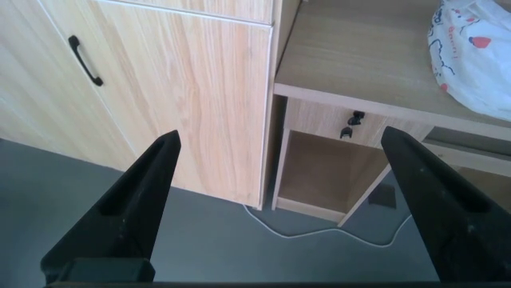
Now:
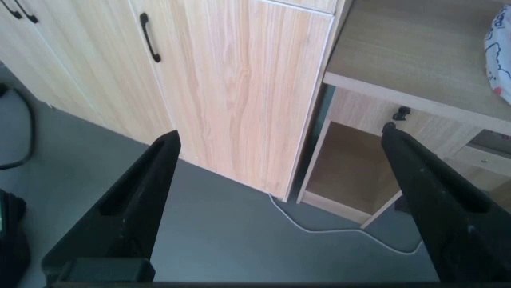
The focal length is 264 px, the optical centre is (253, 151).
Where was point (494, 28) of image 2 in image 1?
[434, 24]
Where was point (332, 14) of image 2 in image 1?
[270, 24]
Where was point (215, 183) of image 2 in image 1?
[186, 199]
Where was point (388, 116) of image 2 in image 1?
[344, 121]
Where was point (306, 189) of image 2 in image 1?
[279, 195]
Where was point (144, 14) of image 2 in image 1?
[73, 37]
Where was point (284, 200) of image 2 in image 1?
[259, 208]
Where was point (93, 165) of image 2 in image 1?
[53, 195]
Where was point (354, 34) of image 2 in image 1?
[301, 39]
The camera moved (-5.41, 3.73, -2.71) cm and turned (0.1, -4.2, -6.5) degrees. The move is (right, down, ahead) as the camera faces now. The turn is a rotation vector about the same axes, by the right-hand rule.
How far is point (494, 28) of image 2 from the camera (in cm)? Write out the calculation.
Match in image 1: (434, 24)
Lens distortion: small
Without the rotation = (434, 24) rotated by (-0.1, 4.2, 6.5) degrees = (478, 41)
Shift in x = 478 - 494 = -16 px
Pixels from centre = 478 - 253 = 225 px
Depth = (focal length * move right - pixels from centre * move ahead) / shift = (264 * (-5.41) - 225 * (-2.71)) / (-16) = (-1428.24 - (-609.75)) / (-16) = -818.49 / (-16) = 51.2 cm
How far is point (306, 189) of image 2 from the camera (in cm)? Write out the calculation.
Match in image 1: (279, 195)
Lens distortion: small
Without the rotation = (279, 195) rotated by (-0.1, 4.2, 6.5) degrees = (293, 200)
Shift in x = 293 - 306 = -13 px
Pixels from centre = 293 - 253 = 40 px
Depth = (focal length * move right - pixels from centre * move ahead) / shift = (264 * (-5.41) - 40 * (-2.71)) / (-13) = (-1428.24 - (-108.4)) / (-13) = -1319.84 / (-13) = 101.5 cm
